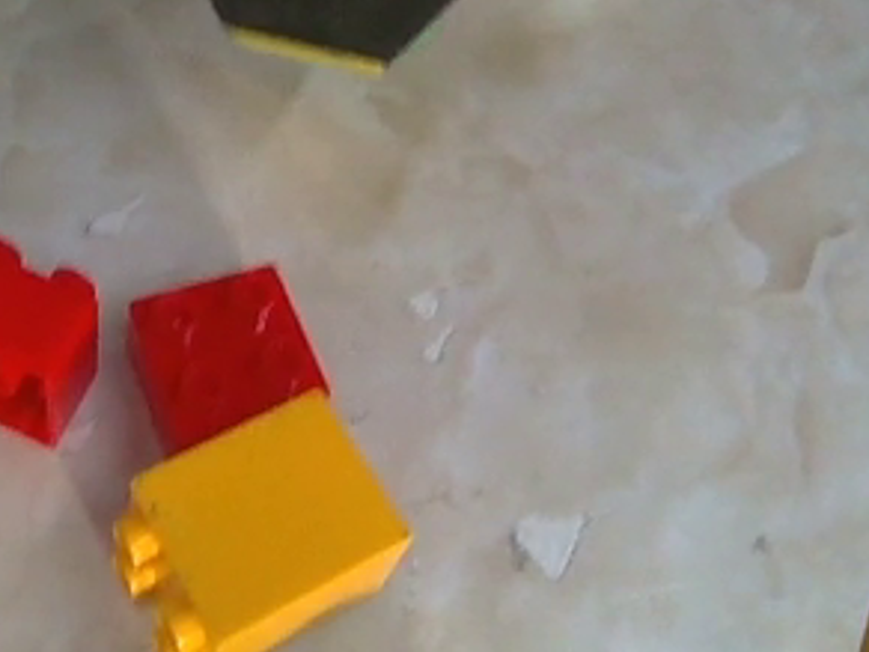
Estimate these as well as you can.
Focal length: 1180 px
Suppose someone rolled the yellow lego at (266,528) directly at the red lego at (1,337). Would it head toward the right or left of the photo? left
If a robot asked for the rightmost of the red lego at (1,337) and the yellow lego at (266,528) picked the red lego at (1,337), did it make a mistake? yes
Plotting raw top-origin pixel (x, y) centers on a standard y-up chart, which point sits nearer the chart's bottom, the red lego at (1,337) or the yellow lego at (266,528)? the red lego
